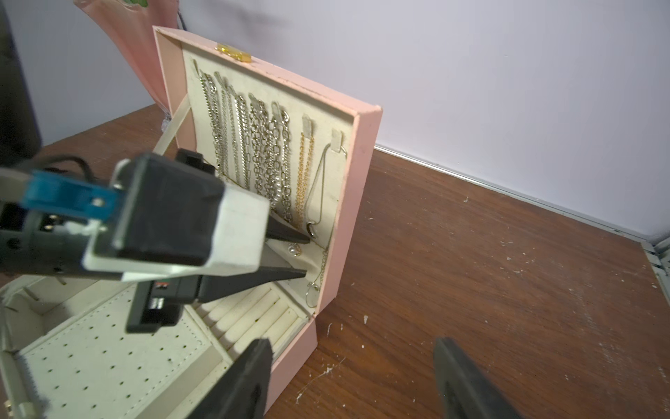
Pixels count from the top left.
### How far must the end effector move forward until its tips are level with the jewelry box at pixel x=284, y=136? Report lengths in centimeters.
13.3

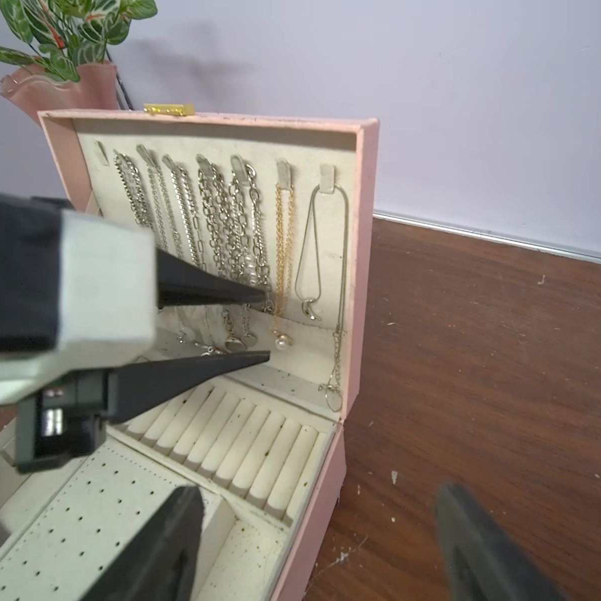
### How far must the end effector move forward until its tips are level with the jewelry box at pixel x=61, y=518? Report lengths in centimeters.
7.1

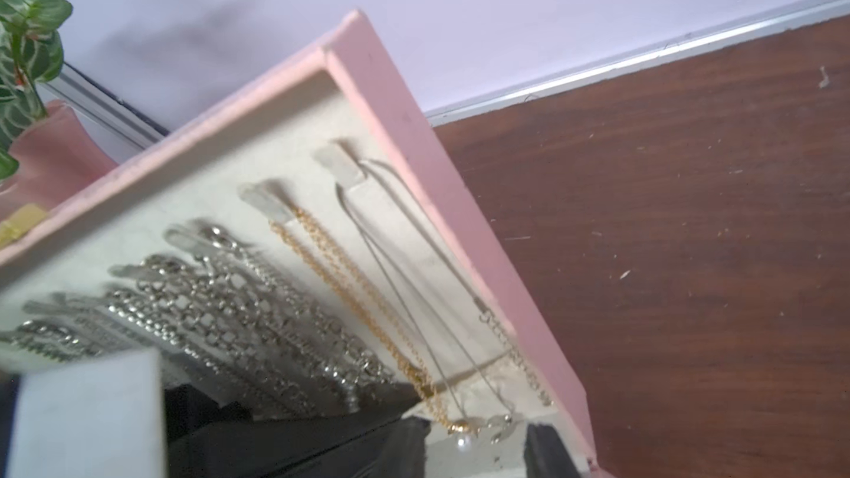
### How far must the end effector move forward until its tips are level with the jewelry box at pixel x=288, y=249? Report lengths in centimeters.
4.0

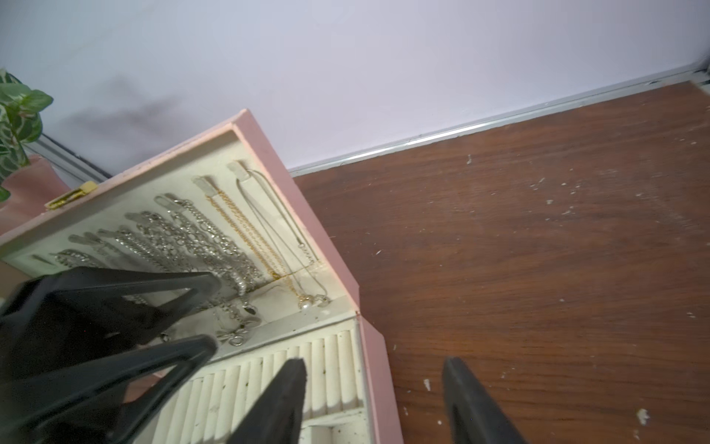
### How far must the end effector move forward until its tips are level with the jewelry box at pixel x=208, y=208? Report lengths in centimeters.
10.0

